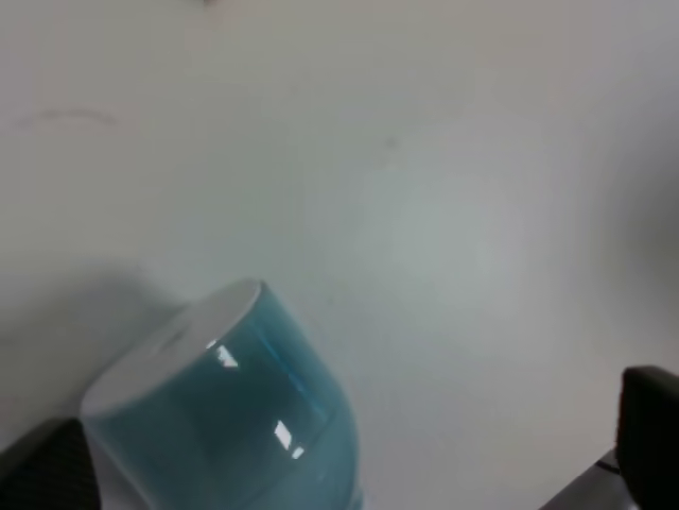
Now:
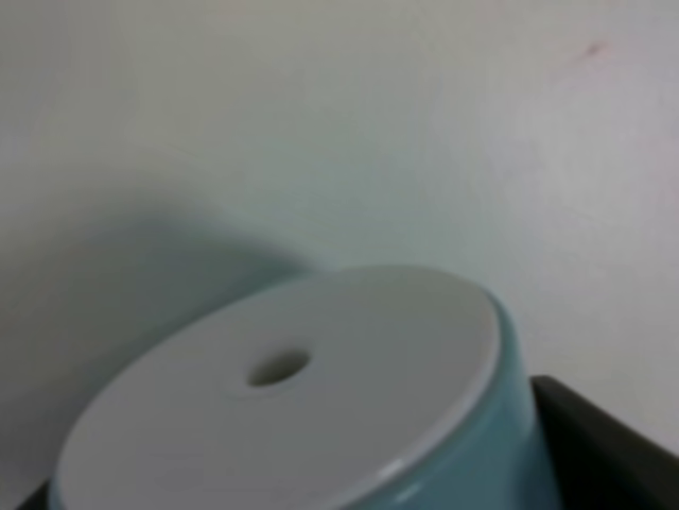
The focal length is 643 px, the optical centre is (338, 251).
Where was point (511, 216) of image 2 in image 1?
[362, 250]
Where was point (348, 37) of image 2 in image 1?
[252, 147]
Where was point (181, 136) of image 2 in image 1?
[154, 210]
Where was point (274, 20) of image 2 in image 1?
[207, 139]
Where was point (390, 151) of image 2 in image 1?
[283, 213]
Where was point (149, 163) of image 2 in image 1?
[134, 227]
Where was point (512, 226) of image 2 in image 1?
[363, 257]
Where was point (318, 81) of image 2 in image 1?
[236, 173]
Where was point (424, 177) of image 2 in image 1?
[306, 229]
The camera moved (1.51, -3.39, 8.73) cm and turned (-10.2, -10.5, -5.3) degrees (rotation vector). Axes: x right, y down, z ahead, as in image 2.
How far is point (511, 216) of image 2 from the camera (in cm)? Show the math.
In image 1: (362, 250)
Lens distortion: small
With the camera's turn undone = (362, 250) rotated by (10.2, 10.5, 5.3) degrees = (489, 141)
Shift in y = 141 - 216 = -75 px
Pixels from centre = 141 - 251 = -110 px
Depth = (focal length * move down - pixels from centre * move ahead) / shift = (643 * (-3.39) - (-110) * 8.73) / (-75) = (-2179.77 - (-960.3)) / (-75) = -1219.47 / (-75) = 16.3 cm
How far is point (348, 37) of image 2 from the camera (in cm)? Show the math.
In image 1: (252, 147)
Lens distortion: small
With the camera's turn undone = (252, 147) rotated by (10.2, 10.5, 5.3) degrees = (385, 23)
Shift in x = 385 - 348 = 37 px
Pixels from centre = 385 - 338 = 47 px
Depth = (focal length * move right - pixels from centre * move ahead) / shift = (643 * 1.51 - 47 * 8.73) / 37 = (970.93 - 410.31) / 37 = 560.62 / 37 = 15.2 cm
